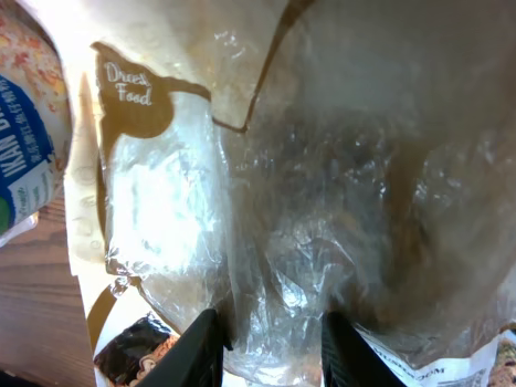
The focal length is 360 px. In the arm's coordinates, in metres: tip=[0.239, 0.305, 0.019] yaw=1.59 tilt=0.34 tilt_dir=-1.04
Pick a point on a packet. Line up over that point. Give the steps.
Packet: pixel (1, 128)
Spot straight below the gripper: (291, 301)
Gap right in the picture ≈ -0.067 m
Gap up in the picture ≈ 0.049 m
Picture right, in the arm's axes = (cos(yaw), sin(yaw)) = (cos(1.59), sin(1.59)) = (-0.019, 1.000)
Picture up, in the arm's axes = (-sin(yaw), cos(yaw)) = (-1.000, -0.019)
Move = gap right × picture right + gap up × picture up = -0.067 × (-0.019, 1.000) + 0.049 × (-1.000, -0.019) = (-0.048, -0.068) m
Target = tip + move = (0.239, 0.305) + (-0.048, -0.068) = (0.191, 0.237) m
Length of the move = √((-0.048)² + (-0.068)²) = 0.083 m
Lined up to begin with (within 0.02 m)? 0.083 ≥ 0.02, so no
